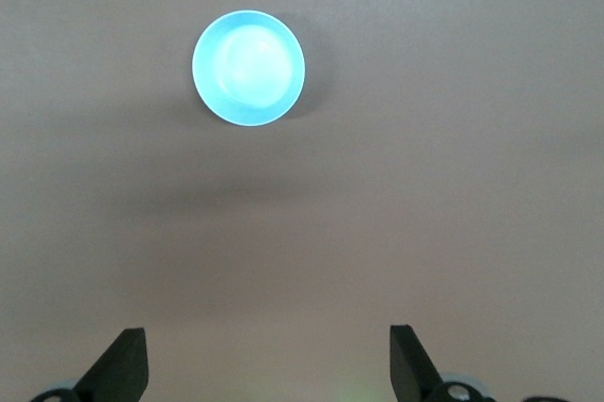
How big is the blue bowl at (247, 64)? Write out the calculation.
True span ≈ 12.2 cm
Opposite edges: (248, 11), (248, 125)
Span in pixels = 125 − 11 = 114 px
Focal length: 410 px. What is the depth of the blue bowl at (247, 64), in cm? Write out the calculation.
Distance from the camera = focal length × true span ÷ span in pixels = 410 × 12.2 ÷ 114 = 43.9 cm
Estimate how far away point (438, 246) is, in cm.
55.0
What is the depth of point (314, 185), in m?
0.525
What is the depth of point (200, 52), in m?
0.451
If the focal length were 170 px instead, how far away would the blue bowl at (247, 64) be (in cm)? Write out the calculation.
Distance from the camera = focal length × true span ÷ span in pixels = 170 × 12.2 ÷ 114 = 18.2 cm
